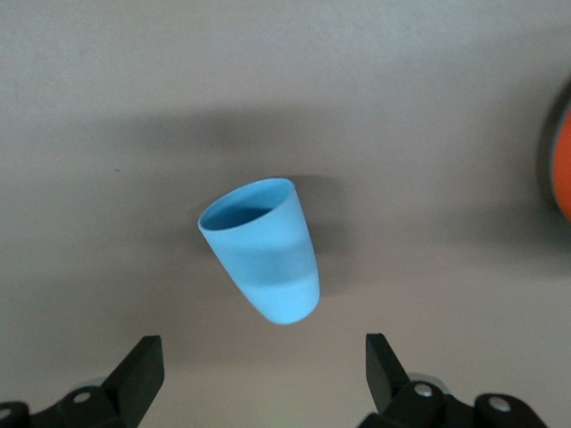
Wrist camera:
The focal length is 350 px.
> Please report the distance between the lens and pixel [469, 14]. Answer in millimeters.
229 millimeters
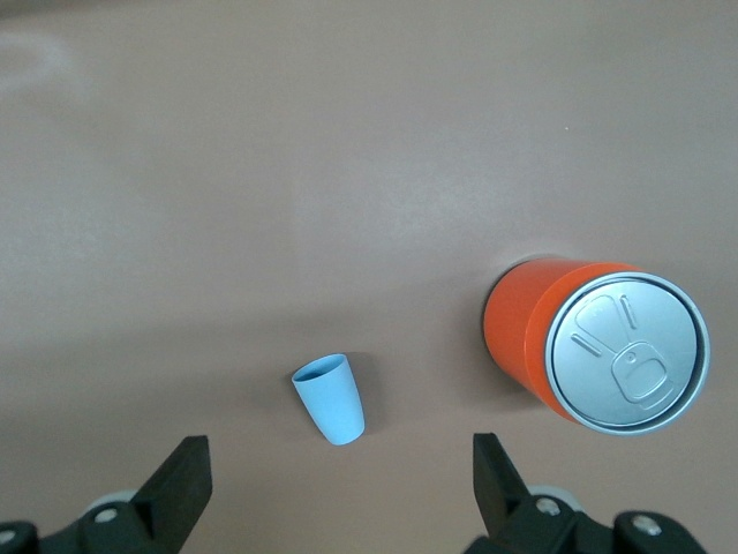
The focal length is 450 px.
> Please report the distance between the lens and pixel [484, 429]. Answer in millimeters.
651 millimeters
